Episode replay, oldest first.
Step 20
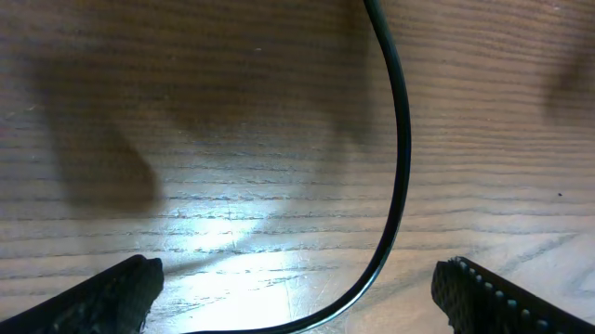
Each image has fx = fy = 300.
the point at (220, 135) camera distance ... 4.5 inches
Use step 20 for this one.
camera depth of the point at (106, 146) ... 4.0 inches
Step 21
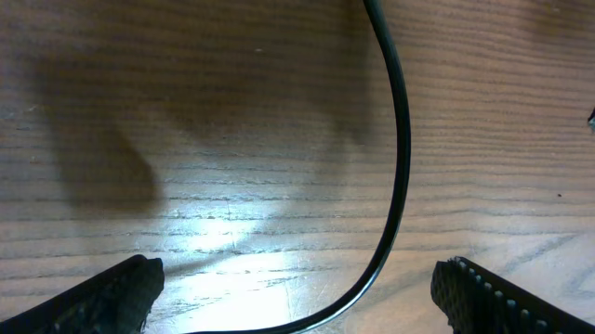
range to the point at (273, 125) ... 4.7 inches
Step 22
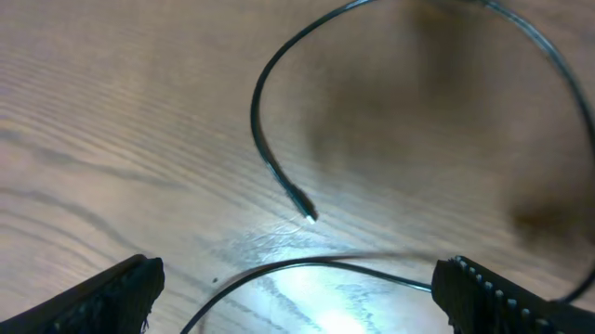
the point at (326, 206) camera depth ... 8.9 inches
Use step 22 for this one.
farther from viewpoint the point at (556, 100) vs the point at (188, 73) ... the point at (188, 73)
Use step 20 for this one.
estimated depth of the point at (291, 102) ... 4.6 inches
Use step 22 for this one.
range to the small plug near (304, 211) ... 9.1 inches
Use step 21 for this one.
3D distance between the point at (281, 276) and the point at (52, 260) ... 3.5 inches
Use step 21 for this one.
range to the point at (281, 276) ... 5.5 inches
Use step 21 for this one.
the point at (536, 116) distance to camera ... 6.3 inches
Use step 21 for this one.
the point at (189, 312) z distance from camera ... 5.1 inches
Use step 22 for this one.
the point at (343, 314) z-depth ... 8.8 inches
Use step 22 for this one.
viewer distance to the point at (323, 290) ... 8.9 inches
